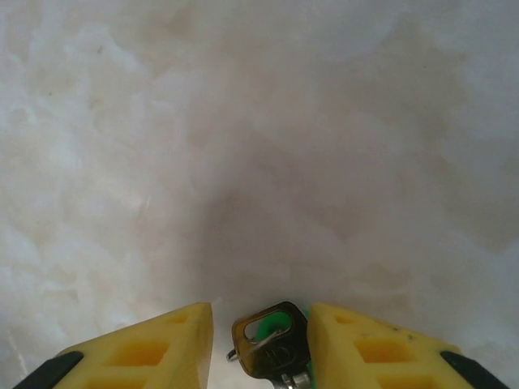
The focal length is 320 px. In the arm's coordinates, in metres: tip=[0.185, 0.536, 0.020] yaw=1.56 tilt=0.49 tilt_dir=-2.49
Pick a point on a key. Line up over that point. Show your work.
Key: pixel (272, 349)
Where the gripper would land: (267, 310)
Gap right in the image ≈ 0.002 m
Gap up in the image ≈ -0.012 m
Image right, in the arm's axes = (cos(yaw), sin(yaw)) = (cos(1.56), sin(1.56)) = (0.011, 1.000)
Image up, in the arm's axes = (-sin(yaw), cos(yaw)) = (-1.000, 0.011)
Move = gap right × image right + gap up × image up = 0.002 × (0.011, 1.000) + (-0.012) × (-1.000, 0.011) = (0.012, 0.002) m
Goal = tip + move = (0.185, 0.536) + (0.012, 0.002) = (0.197, 0.538) m
Length of the move = √(0.012² + 0.002²) = 0.012 m
Already lined up (within 0.02 m)? 0.012 < 0.02, so yes
